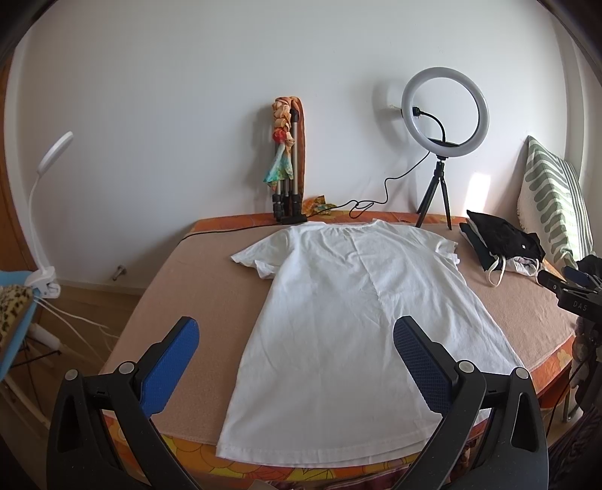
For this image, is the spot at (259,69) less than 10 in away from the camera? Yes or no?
no
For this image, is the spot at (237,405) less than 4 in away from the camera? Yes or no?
no
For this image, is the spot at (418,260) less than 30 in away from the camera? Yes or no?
yes
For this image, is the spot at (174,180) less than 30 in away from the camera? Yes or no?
yes
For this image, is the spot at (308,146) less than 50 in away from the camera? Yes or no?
yes
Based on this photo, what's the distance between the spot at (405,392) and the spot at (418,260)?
roughly 12.0 in
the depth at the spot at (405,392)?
roughly 8.5 in
